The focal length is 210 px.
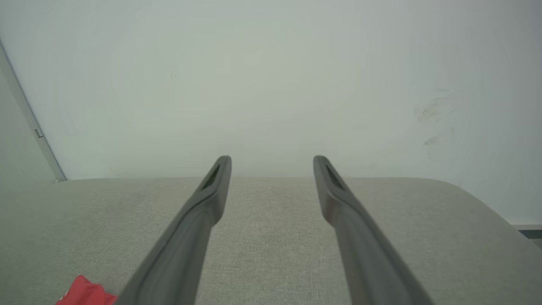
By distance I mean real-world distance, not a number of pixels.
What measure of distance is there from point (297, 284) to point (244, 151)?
49.3 centimetres

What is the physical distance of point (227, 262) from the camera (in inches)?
10.90

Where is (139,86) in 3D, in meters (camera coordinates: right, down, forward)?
(-0.421, -0.208, 0.662)

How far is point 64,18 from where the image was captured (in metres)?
0.61

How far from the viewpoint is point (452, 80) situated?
0.53 metres

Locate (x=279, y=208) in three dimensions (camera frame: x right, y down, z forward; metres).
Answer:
(0.017, 0.105, 0.382)

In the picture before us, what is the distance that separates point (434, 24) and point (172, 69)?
71.3 cm

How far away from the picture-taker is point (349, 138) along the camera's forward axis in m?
0.63

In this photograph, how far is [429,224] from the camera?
1.049 feet

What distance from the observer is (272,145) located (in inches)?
26.41

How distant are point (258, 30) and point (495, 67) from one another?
619 mm

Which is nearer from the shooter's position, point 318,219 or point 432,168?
point 318,219

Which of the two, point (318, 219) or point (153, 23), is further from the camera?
point (153, 23)

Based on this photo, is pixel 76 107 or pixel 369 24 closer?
pixel 369 24

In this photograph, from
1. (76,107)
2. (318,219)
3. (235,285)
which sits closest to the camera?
(235,285)

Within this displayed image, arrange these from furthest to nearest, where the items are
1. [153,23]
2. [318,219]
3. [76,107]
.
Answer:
[76,107], [153,23], [318,219]

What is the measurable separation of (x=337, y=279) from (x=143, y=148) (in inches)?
30.03

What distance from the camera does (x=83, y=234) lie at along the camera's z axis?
0.35 meters

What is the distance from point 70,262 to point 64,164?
0.83 metres

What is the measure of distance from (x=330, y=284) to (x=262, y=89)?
507mm

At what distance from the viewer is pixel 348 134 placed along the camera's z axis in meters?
0.62

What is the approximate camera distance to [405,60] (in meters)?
0.53

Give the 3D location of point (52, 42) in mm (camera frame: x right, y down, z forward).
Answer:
(-720, -359, 645)
